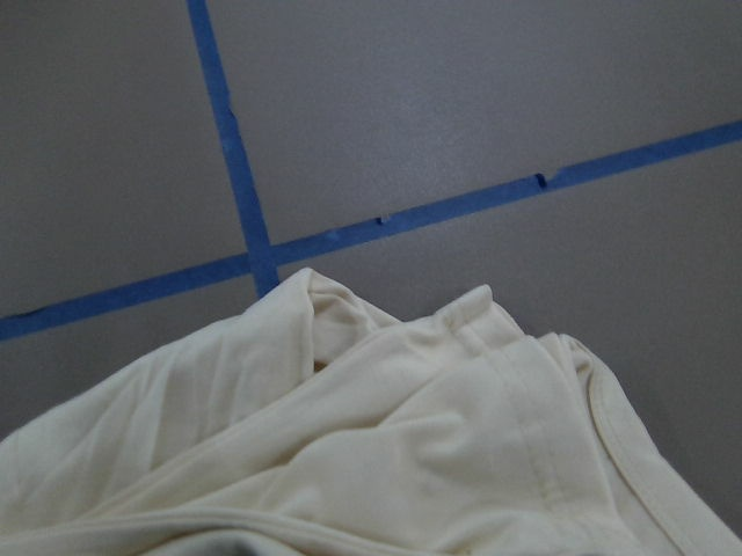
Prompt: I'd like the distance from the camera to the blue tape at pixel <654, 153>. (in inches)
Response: ~9.7 inches.

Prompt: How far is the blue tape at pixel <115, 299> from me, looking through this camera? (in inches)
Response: ~8.6 inches.

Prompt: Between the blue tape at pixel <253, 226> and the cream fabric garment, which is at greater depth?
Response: The blue tape.

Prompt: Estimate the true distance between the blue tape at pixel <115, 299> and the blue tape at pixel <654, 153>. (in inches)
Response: ~9.7 inches.

